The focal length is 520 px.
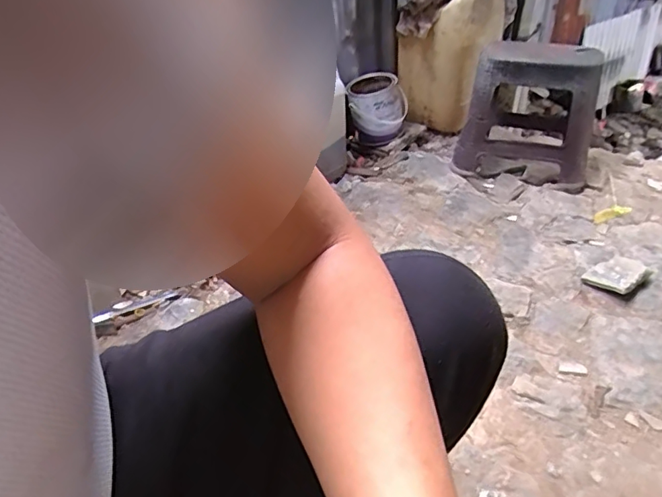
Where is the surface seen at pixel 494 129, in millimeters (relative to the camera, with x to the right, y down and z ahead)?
(443, -321, 1395)

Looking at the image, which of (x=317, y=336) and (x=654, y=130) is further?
(x=654, y=130)

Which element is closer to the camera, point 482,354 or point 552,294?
point 482,354

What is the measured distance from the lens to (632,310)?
0.944 metres

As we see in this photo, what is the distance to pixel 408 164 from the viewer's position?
1.345 m

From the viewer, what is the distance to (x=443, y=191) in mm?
1233

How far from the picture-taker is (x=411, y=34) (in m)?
1.273

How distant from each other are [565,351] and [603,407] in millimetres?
110

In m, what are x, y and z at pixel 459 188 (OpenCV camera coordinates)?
(0.309, -0.145, 1.244)

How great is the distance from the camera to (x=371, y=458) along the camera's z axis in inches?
10.42

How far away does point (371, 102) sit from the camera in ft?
4.290

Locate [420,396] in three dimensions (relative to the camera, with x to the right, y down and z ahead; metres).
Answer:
(0.051, 0.083, 0.290)

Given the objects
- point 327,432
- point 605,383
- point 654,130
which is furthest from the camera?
point 654,130

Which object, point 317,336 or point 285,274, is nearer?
point 317,336

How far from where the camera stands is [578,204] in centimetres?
117.4

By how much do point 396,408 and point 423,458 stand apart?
0.093 ft

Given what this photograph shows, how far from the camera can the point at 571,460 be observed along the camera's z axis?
761mm

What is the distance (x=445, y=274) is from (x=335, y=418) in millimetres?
160

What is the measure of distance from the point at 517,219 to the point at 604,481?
22.69 inches

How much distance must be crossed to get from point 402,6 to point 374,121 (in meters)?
0.276

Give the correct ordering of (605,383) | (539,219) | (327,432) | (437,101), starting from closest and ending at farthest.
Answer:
(327,432) < (605,383) < (539,219) < (437,101)

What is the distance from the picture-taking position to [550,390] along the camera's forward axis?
83.9 centimetres

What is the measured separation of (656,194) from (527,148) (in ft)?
1.037
